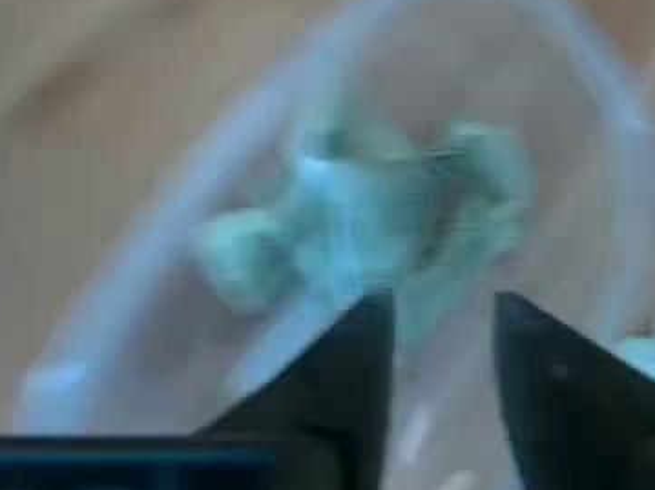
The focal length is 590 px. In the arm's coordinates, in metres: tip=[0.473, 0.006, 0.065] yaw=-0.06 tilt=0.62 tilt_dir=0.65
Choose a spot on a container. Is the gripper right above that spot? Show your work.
Container: at (458, 42)
Spot straight below the gripper: (333, 298)
Error right in the picture ≈ 0.038 m
Error up in the picture ≈ 0.074 m
Picture right, in the arm's axes = (cos(yaw), sin(yaw)) = (cos(-0.06), sin(-0.06)) = (0.998, -0.060)
Picture up, in the arm's axes = (-sin(yaw), cos(yaw)) = (0.060, 0.998)
Move = error right * picture right + error up * picture up = 0.038 * (0.998, -0.060) + 0.074 * (0.060, 0.998) = (0.042, 0.072) m
New position = tip + move = (0.473, 0.006) + (0.042, 0.072) = (0.515, 0.078) m
Length of the move = sqrt(0.042^2 + 0.072^2) = 0.083 m
Lined up (within 0.02 m)? 0.083 >= 0.02, so no
